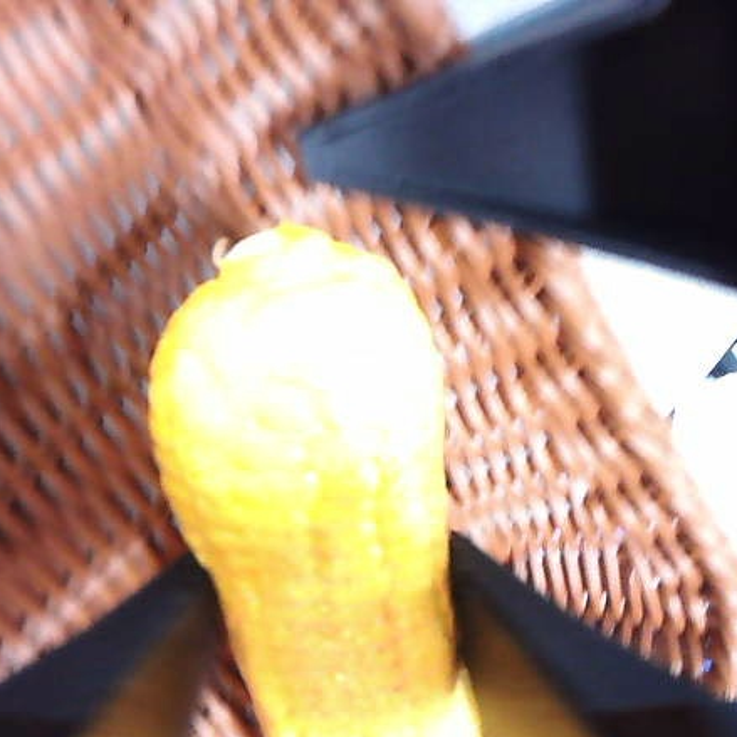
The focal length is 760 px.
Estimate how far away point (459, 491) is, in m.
0.217
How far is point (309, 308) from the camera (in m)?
0.126
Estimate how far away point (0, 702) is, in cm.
9.6
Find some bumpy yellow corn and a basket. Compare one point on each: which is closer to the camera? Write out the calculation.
Bumpy yellow corn: pixel (297, 418), depth: about 12.5 cm
Basket: pixel (22, 175), depth: about 15.8 cm
Depths: 12.5 < 15.8
Answer: bumpy yellow corn
